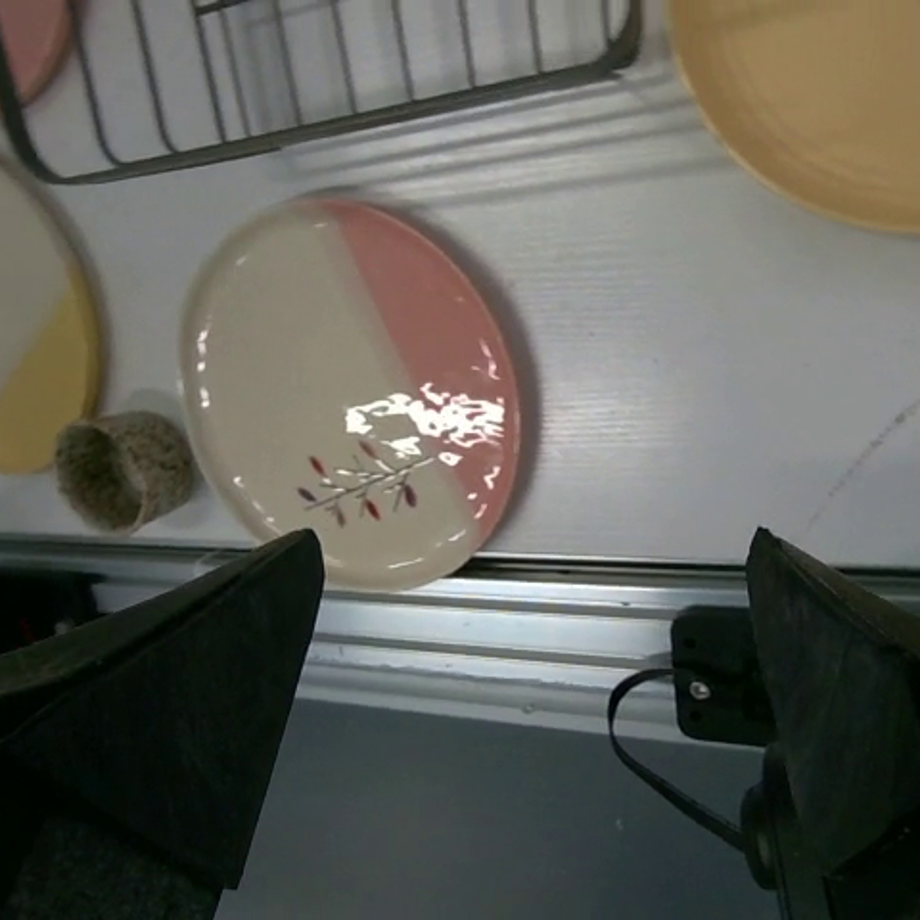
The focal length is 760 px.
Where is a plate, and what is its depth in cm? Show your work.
Position in the image: (353, 407)
Edges: (350, 202), (350, 587)
Apparent span = 587 - 202 = 385 px
Real span ≈ 21.0 cm
Distance = focal length * real span / apparent span = 760 * 21.0 / 385 = 41.5 cm
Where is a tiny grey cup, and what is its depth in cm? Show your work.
Position in the image: (96, 451)
Edges: (58, 485), (192, 462)
Apparent span = sqrt((192 - 58)^2 + (485 - 462)^2) = 136 px
Real span ≈ 8.1 cm
Distance = focal length * real span / apparent span = 760 * 8.1 / 136 = 45.3 cm
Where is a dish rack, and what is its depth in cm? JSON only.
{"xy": [267, 75], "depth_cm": 36.5}
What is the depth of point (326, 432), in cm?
40.9
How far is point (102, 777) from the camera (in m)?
0.080
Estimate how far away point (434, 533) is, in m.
0.403
